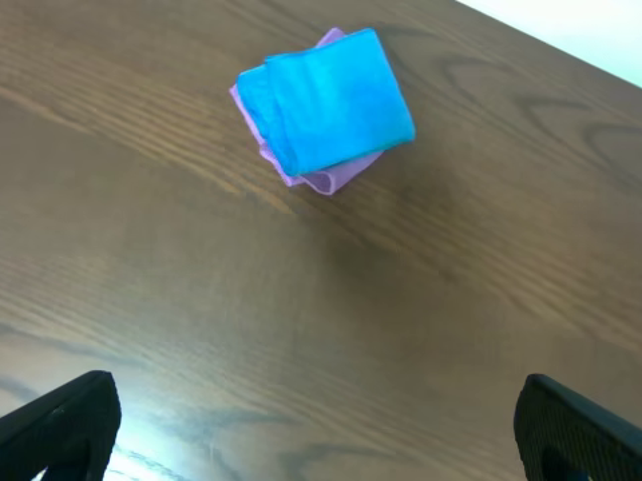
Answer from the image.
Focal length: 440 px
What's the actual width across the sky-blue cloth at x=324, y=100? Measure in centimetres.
14.5 centimetres.

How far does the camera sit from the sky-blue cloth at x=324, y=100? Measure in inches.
16.0 inches.

